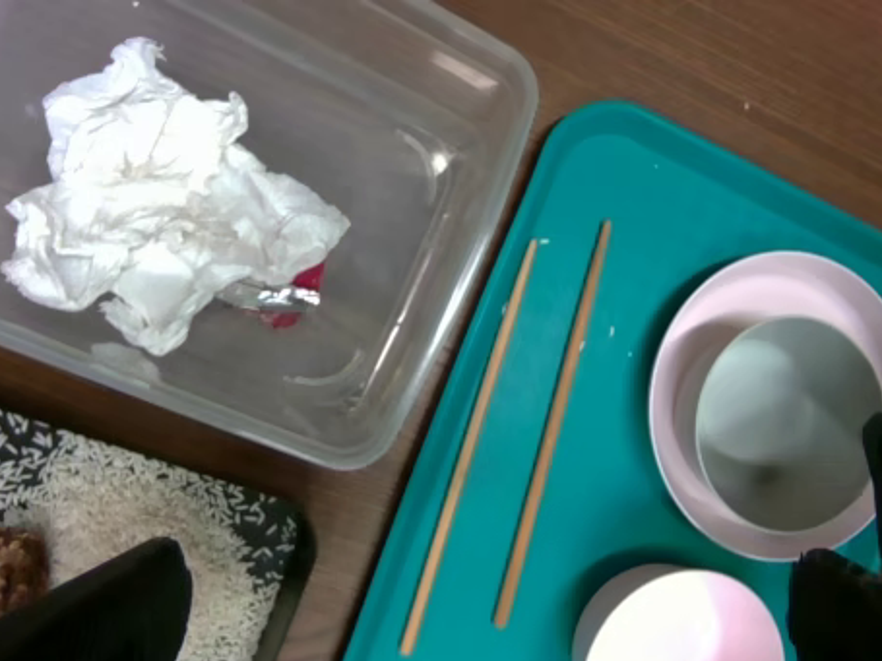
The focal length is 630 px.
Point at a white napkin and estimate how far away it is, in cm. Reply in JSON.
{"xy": [165, 220], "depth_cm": 26.8}
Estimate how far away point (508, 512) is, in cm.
35.7
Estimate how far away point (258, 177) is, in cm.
28.8
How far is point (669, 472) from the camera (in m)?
0.360
